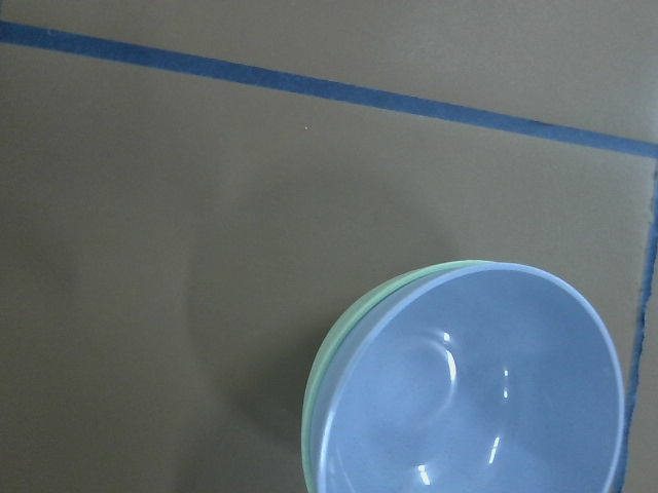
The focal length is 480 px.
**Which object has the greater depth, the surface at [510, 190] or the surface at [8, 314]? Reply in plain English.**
The surface at [510, 190], I'd say.

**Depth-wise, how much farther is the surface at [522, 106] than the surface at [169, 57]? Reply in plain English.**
Around 2 inches deeper.

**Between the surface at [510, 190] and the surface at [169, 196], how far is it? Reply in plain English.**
It's about 7 inches.

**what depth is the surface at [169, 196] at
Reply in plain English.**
Depth: 9 inches.

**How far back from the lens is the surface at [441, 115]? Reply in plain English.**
Roughly 10 inches.

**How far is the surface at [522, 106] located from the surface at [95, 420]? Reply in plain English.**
11 inches or so.

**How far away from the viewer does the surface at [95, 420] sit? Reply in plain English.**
Depth: 9 inches.

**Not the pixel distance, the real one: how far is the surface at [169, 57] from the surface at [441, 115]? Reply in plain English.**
They're about 6 inches apart.

